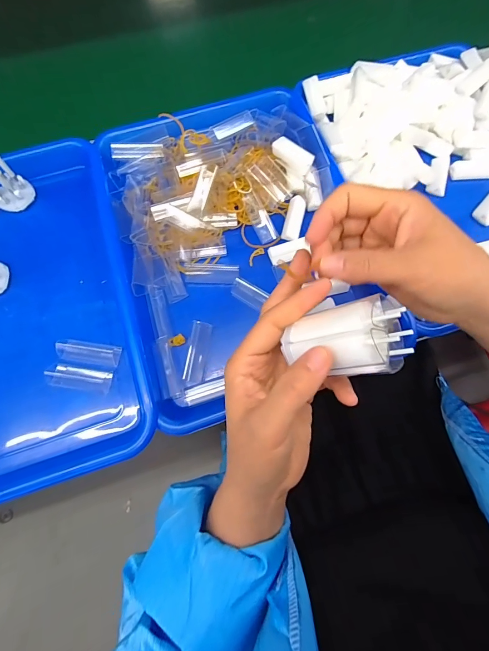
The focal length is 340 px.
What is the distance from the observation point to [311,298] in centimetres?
20.4

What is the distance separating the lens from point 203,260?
1.130ft

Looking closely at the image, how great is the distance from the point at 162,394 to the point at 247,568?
0.457ft

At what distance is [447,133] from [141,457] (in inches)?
52.96

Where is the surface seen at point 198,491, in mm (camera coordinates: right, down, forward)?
(-35, 126, 276)

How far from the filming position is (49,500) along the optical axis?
3.659ft

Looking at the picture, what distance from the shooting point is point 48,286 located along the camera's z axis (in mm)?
343

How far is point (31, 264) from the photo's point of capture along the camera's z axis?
348 millimetres

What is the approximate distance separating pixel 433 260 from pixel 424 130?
0.283m

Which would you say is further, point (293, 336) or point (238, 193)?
point (238, 193)

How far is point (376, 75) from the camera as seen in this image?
36.4 centimetres

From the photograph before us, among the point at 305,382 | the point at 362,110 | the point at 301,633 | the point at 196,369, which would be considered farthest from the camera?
the point at 362,110

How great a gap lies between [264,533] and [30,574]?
124.6cm

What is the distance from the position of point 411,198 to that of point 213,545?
0.831ft

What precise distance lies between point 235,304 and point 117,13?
1.282 m

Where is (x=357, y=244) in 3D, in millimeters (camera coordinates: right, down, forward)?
(83, -62, 242)

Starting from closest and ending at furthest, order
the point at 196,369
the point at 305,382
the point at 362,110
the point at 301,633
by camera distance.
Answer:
the point at 305,382
the point at 301,633
the point at 196,369
the point at 362,110

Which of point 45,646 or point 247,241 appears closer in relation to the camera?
point 247,241

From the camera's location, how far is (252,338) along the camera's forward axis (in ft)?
0.712

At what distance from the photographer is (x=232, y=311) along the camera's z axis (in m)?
0.349

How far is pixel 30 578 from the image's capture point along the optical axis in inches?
43.88

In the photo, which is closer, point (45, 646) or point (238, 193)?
point (238, 193)

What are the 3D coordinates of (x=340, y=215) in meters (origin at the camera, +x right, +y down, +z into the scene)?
(0.063, -0.074, 0.213)
